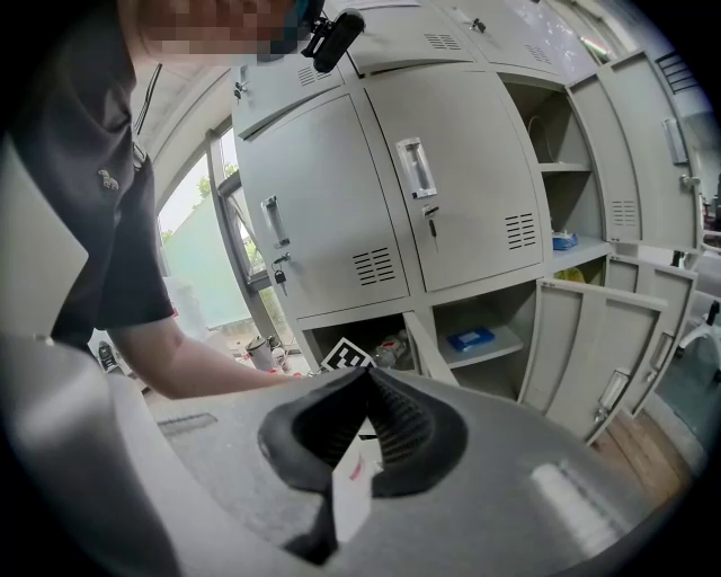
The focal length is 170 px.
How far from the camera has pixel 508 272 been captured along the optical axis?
0.887 feet

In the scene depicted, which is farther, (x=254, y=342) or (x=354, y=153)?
(x=254, y=342)

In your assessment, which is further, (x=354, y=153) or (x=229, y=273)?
(x=229, y=273)

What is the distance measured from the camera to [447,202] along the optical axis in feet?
0.849

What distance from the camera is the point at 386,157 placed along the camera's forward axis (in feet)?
0.843

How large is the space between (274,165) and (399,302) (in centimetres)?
38.7

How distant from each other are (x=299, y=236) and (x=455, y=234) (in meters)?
0.297

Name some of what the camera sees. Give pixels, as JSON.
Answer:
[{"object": "open door", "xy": [597, 351]}]

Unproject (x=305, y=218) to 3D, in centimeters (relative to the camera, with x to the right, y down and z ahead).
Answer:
(-11.4, -13.0, 31.3)

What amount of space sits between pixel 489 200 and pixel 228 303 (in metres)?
2.047

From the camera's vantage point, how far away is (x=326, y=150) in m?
0.269

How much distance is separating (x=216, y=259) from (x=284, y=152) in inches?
63.37

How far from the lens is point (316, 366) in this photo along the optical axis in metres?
0.415

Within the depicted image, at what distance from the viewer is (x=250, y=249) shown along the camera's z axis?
1236 millimetres

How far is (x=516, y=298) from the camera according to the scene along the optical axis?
1.227 feet

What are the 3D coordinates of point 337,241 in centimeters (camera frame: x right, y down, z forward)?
(-5.1, -8.1, 31.6)

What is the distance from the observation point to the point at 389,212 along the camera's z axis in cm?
28.5
